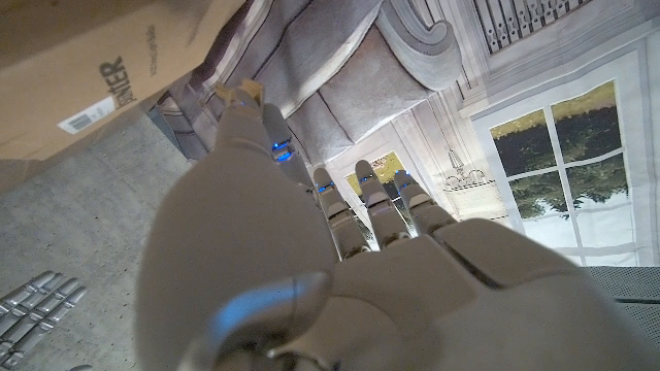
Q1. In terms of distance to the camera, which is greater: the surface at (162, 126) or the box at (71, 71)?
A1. The surface at (162, 126)

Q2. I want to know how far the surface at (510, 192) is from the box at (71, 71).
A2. 68.4 centimetres

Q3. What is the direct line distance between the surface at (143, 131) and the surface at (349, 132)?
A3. 71.6 centimetres

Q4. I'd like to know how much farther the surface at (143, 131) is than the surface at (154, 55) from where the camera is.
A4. 64.4 centimetres

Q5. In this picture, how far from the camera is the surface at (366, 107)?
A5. 51.7 centimetres

